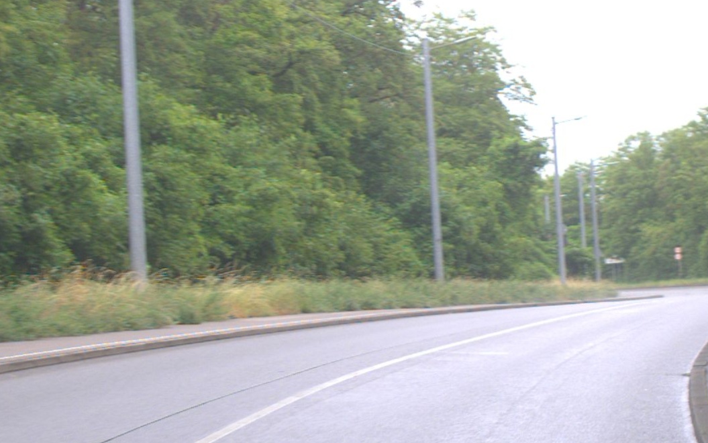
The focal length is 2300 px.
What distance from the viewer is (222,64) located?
74.0 m

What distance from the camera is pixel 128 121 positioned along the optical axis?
52.8 metres

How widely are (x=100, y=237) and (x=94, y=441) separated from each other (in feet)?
102

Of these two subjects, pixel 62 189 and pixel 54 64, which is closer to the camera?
pixel 62 189

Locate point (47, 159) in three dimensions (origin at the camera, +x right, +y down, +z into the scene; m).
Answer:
(-6.13, -1.24, 45.92)

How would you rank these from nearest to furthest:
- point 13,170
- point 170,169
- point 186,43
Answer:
point 13,170 < point 170,169 < point 186,43

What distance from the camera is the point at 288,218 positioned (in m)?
63.7

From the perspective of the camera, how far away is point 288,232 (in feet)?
209

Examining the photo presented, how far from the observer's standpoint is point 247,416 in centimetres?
1987

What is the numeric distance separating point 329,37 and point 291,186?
43.8ft

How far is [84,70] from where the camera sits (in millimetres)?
54839

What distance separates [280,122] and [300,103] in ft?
4.69

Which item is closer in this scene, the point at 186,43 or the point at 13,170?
the point at 13,170

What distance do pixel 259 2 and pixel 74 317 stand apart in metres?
39.7

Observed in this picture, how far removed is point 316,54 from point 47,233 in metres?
32.7

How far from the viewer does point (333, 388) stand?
23.5m

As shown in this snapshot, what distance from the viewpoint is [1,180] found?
41.1 meters

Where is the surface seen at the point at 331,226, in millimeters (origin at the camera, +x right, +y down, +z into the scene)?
(-705, 151, 71182)

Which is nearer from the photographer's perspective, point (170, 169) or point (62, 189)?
point (62, 189)

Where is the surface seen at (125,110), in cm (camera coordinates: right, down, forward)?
(-519, -251, 5221)

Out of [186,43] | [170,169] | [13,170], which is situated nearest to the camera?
[13,170]

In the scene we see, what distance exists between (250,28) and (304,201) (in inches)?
463

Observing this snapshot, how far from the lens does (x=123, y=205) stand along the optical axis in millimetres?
47315
